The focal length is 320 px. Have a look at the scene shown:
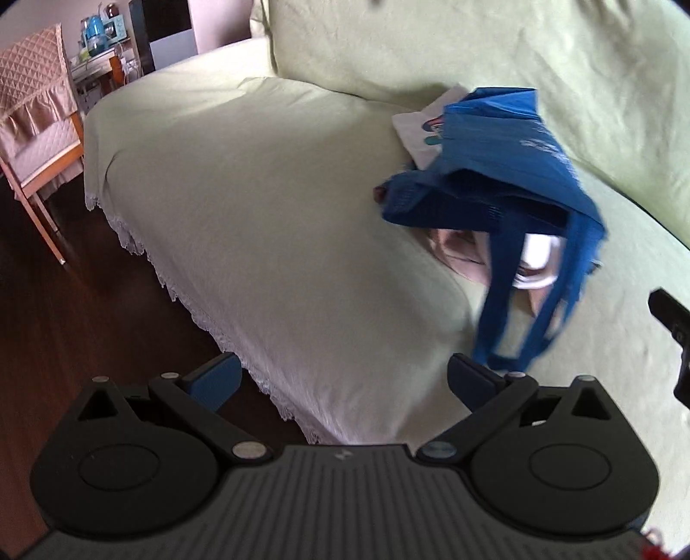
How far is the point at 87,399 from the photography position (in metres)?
0.066

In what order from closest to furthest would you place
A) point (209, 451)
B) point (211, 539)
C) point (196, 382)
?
point (211, 539)
point (209, 451)
point (196, 382)

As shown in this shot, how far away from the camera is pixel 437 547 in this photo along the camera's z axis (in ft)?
0.116

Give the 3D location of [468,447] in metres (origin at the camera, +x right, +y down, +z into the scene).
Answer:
(0.026, 0.035, 0.060)

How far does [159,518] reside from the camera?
3.6 cm

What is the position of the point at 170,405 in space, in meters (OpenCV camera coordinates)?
(-0.049, 0.033, 0.074)

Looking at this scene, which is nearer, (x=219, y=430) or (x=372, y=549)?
(x=372, y=549)

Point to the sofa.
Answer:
[268,224]

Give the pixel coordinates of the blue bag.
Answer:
[509, 164]

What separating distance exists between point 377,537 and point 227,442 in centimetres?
3.9

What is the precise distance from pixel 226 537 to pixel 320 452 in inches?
1.10

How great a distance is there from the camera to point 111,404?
68 mm

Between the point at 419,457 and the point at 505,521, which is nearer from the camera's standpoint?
the point at 505,521

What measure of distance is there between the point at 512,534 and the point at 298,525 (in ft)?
0.114

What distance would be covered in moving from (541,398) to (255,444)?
3.15 inches

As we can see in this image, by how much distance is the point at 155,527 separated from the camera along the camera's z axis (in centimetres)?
3.4

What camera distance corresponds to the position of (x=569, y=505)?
0.037 metres

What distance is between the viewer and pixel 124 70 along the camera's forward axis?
1.483m

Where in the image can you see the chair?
[35,108]

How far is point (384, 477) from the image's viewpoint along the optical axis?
0.053 m
